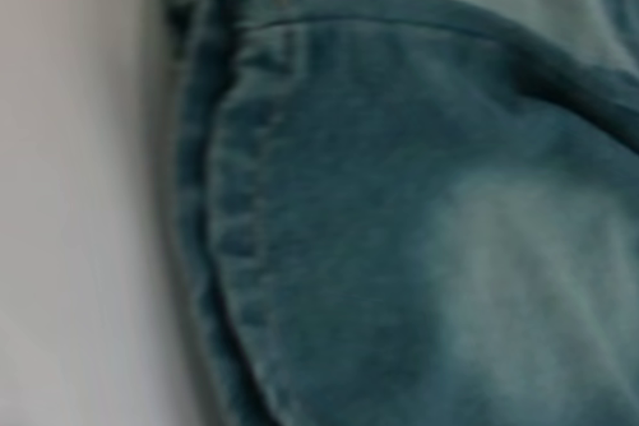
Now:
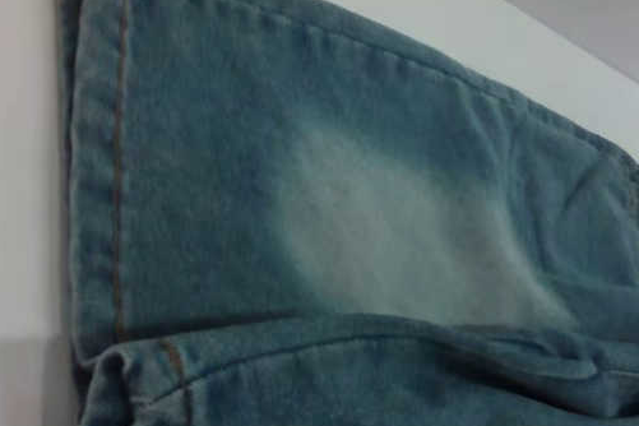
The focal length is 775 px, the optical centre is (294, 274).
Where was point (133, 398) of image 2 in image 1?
[239, 24]
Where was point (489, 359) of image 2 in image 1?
[569, 79]
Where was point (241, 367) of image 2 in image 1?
[339, 25]
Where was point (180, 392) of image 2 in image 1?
[284, 28]
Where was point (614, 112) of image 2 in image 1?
out of view
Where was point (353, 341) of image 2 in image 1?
[444, 30]
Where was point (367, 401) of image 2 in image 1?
[451, 92]
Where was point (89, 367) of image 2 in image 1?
[188, 5]
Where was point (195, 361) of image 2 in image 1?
[299, 2]
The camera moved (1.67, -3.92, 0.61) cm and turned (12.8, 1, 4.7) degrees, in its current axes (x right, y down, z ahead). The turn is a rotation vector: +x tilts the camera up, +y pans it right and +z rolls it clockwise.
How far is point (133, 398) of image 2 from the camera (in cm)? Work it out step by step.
In image 1: (239, 24)
Lens distortion: small
Without the rotation = (239, 24) rotated by (-12.8, -1, -4.7) degrees = (216, 210)
Parallax in y = 210 - 398 = -188 px
Pixels from centre = 210 - 274 = -64 px
Depth = (focal length · move down - pixels from centre · move ahead) / parallax = (775 · (-3.92) - (-64) · 0.61) / (-188) = (-3038 - (-39.04)) / (-188) = -2998.96 / (-188) = 16.0 cm
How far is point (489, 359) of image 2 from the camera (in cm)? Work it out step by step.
In image 1: (569, 79)
Lens distortion: small
Without the rotation = (569, 79) rotated by (-12.8, -1, -4.7) degrees = (536, 236)
Parallax in y = 236 - 359 = -123 px
Pixels from centre = 236 - 274 = -38 px
Depth = (focal length · move down - pixels from centre · move ahead) / parallax = (775 · (-3.92) - (-38) · 0.61) / (-123) = (-3038 - (-23.18)) / (-123) = -3014.82 / (-123) = 24.5 cm
